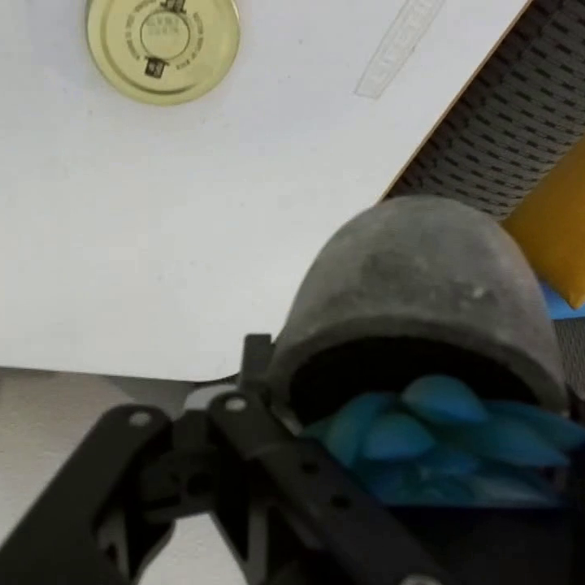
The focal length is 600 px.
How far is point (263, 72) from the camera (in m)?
0.29
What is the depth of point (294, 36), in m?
0.28
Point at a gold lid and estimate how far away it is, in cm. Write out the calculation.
Location: (164, 41)
Endpoints: (91, 52), (236, 52)
Size in pixels = 236 − 91 = 145 px
Physical size ≈ 6.3 cm
Distance from the camera = focal length × physical size ÷ size in pixels = 600 × 6.3 ÷ 145 = 26.1 cm
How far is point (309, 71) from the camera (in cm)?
29.2
